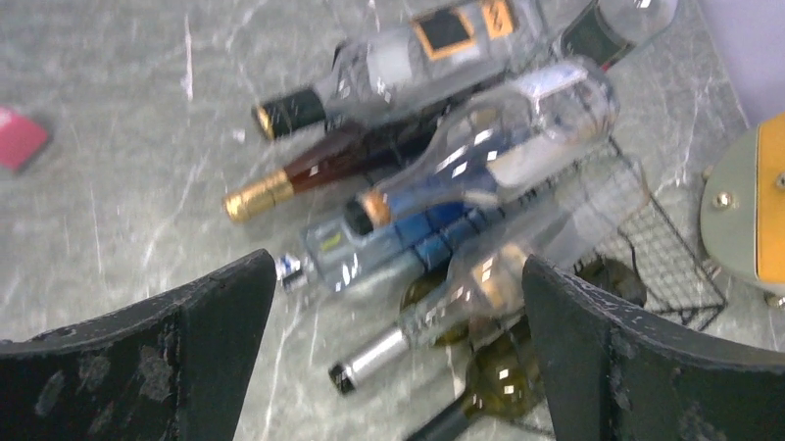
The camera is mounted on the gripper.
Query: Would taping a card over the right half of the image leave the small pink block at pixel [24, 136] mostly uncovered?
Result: yes
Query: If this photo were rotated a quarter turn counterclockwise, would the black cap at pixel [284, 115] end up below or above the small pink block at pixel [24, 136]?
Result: above
